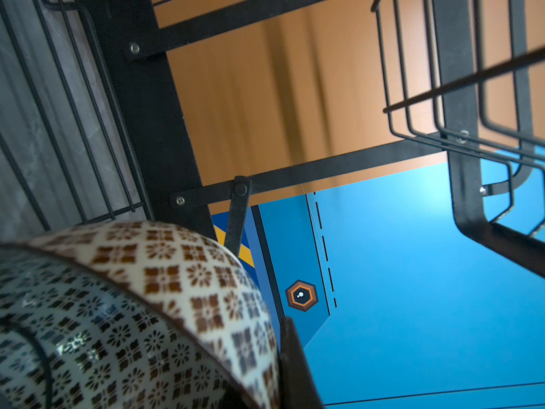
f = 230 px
[INFO] closer to camera (point (437,262) vs point (143,374)): Point (143,374).
[INFO] closer to camera (point (4,115) vs point (238,140)): Point (4,115).
[INFO] closer to camera (point (520,260) vs point (108,78)): Point (520,260).
